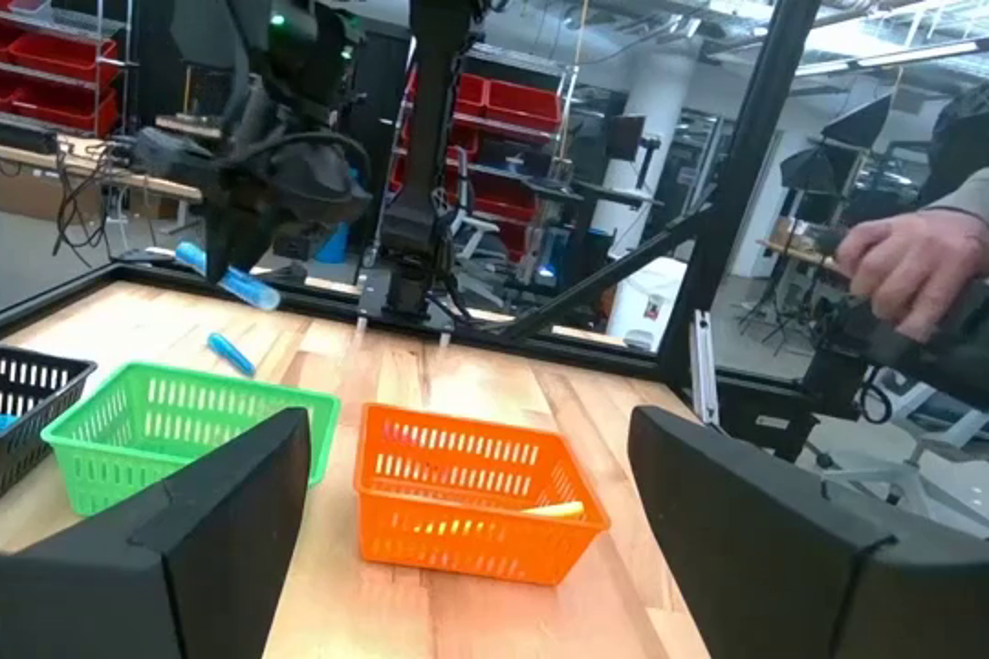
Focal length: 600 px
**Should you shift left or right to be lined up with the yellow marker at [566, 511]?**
It's right for the yellow marker at [566, 511].

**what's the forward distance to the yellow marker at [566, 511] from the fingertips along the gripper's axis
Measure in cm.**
The yellow marker at [566, 511] is 21.3 centimeters ahead.

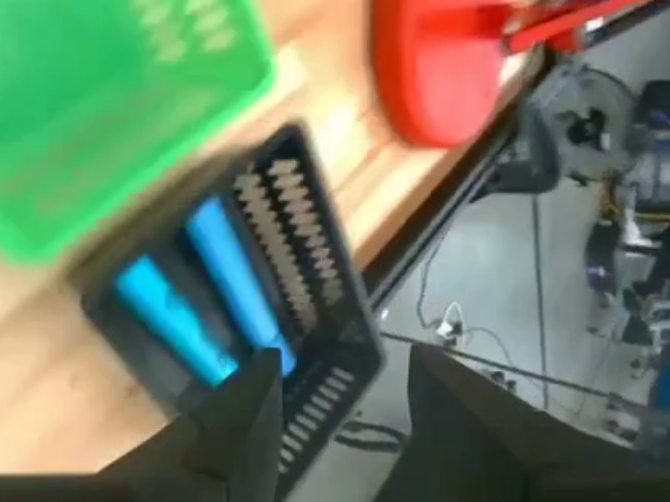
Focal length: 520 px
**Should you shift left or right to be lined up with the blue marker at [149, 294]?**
It's left for the blue marker at [149, 294].

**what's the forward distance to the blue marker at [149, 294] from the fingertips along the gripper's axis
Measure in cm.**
The blue marker at [149, 294] is 10.5 centimeters ahead.

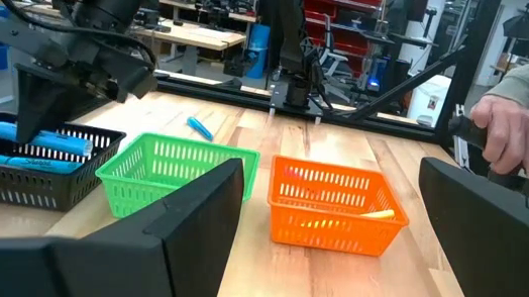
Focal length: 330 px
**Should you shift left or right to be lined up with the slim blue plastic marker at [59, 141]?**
It's left for the slim blue plastic marker at [59, 141].

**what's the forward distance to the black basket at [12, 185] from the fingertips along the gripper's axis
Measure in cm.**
The black basket at [12, 185] is 17.7 centimeters ahead.

